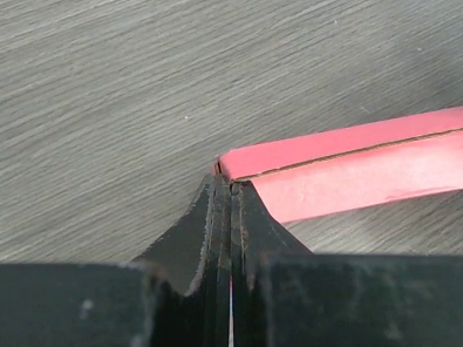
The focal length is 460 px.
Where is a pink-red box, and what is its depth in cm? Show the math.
Position in the image: (392, 168)
Endpoints: (389, 120), (404, 198)
Size in the image = √((404 - 389)² + (198 - 120)²) = 79 px
Real size ≈ 2.8 cm
Distance = focal length × real size / size in the image = 460 × 2.8 / 79 = 16.3 cm
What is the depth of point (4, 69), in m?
0.236
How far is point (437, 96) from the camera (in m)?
0.268
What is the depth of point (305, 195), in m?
0.152
